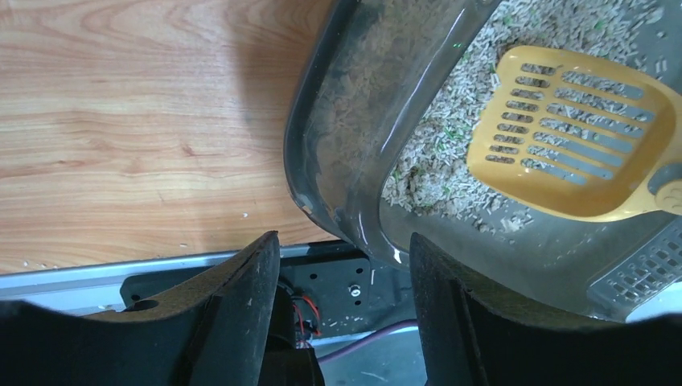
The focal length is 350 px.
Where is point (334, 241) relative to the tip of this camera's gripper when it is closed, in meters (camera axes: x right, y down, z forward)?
(-0.009, 0.021, 0.148)

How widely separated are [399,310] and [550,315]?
11.76 inches

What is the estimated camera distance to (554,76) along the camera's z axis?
9.08 inches

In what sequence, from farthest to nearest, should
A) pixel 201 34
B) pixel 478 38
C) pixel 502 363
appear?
pixel 478 38, pixel 201 34, pixel 502 363

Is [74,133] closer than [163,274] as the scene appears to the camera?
Yes

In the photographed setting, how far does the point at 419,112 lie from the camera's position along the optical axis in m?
0.12

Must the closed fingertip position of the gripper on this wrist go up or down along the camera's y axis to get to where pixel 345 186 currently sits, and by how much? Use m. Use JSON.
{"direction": "up", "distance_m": 0.022}

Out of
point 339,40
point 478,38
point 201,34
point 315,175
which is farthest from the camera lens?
point 478,38

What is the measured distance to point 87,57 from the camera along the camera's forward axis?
0.19m

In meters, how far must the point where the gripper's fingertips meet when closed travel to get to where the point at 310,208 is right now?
0.04

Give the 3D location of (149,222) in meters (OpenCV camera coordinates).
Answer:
(-0.144, 0.019, 0.251)

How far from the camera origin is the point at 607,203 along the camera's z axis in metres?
0.22

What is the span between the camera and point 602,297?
0.28 m

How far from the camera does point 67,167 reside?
8.66 inches

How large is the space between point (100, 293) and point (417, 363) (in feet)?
1.08

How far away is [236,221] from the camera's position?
0.868ft

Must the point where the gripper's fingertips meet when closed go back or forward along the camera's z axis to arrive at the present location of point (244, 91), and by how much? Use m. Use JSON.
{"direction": "forward", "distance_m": 0.068}

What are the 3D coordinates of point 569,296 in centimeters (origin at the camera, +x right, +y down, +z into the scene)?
(18.3, 8.2, 28.5)

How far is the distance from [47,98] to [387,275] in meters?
0.27

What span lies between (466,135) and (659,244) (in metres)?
0.18

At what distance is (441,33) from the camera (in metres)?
0.11

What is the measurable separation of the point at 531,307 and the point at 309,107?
12.6 centimetres

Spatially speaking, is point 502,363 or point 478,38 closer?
point 502,363

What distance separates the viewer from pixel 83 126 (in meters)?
0.21

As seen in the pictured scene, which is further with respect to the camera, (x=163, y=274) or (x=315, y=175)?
(x=163, y=274)

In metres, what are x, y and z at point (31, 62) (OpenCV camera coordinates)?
(-0.172, -0.073, 0.188)

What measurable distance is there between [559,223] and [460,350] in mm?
301
